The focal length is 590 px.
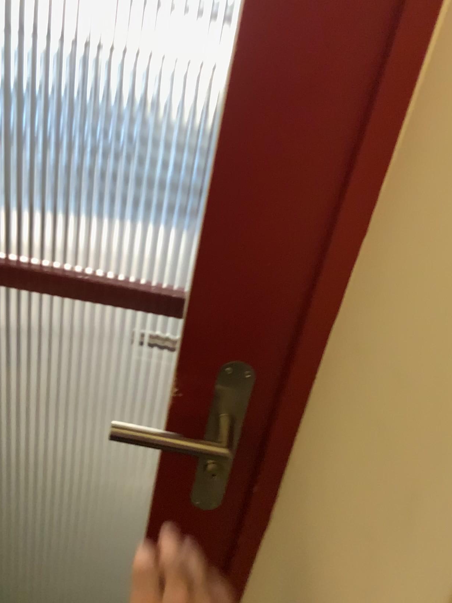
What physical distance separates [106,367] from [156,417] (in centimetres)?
30

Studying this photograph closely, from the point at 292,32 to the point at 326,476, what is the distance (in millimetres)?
360

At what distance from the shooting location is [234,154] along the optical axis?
51 cm

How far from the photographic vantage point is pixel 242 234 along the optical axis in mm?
546

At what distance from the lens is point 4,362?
215cm

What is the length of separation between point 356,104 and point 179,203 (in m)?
0.86

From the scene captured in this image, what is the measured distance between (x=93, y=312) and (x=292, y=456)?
2.02 metres

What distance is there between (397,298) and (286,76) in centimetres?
20

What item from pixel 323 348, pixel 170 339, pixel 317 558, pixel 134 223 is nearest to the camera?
pixel 317 558

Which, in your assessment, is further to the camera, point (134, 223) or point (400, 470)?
point (134, 223)

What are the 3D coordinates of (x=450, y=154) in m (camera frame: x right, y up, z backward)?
(0.14, 0.09, -0.35)

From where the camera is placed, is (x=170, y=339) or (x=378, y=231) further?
(x=170, y=339)

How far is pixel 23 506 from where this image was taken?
1676 mm

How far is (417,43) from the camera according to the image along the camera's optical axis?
1.40ft

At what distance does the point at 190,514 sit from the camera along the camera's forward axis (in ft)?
2.50

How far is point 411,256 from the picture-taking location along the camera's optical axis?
39 centimetres

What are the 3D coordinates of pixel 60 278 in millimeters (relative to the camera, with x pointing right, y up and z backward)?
(-185, 25, -655)

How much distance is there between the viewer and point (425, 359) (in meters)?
0.34

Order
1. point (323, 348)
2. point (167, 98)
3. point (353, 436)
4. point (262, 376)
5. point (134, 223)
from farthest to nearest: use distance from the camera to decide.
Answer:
point (134, 223) → point (167, 98) → point (262, 376) → point (323, 348) → point (353, 436)

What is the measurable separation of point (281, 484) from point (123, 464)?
128 centimetres

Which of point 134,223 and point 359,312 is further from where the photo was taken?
point 134,223

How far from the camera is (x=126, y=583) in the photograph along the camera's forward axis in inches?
60.8

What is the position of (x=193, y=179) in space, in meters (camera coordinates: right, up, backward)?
(-0.07, 0.26, -1.25)
